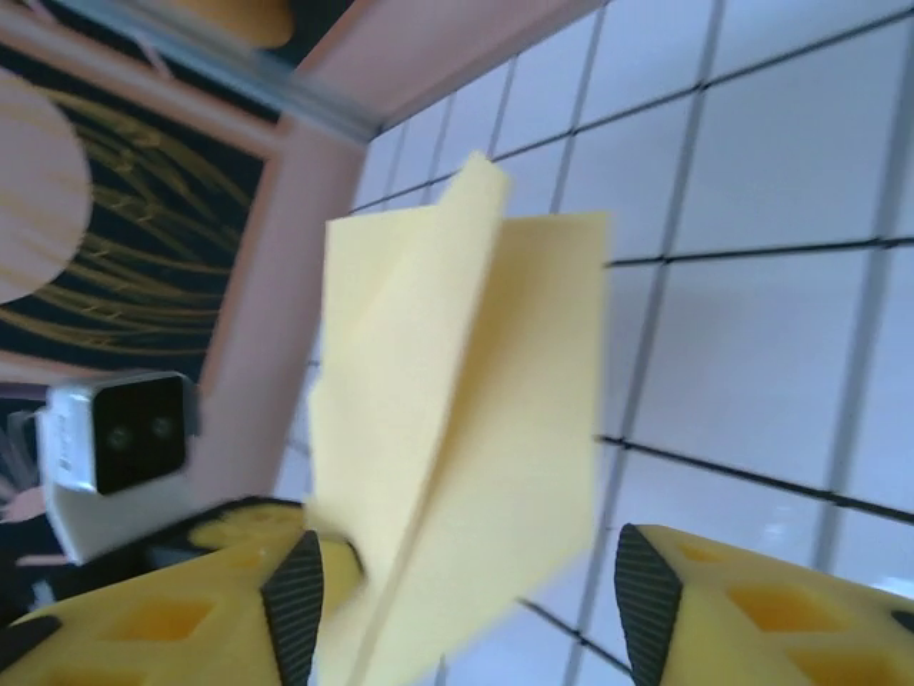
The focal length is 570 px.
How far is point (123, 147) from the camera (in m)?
0.641
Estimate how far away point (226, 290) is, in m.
0.702
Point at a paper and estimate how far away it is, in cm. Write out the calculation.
Position in the image: (454, 393)
Edge pixels: (448, 647), (462, 171)
Size in pixels = sqrt((462 - 448)**2 + (647 - 171)**2) = 476 px
Actual size ~ 14.2 cm
Distance = focal length * actual size / size in pixels = 570 * 14.2 / 476 = 17.0 cm
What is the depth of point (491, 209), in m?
0.139
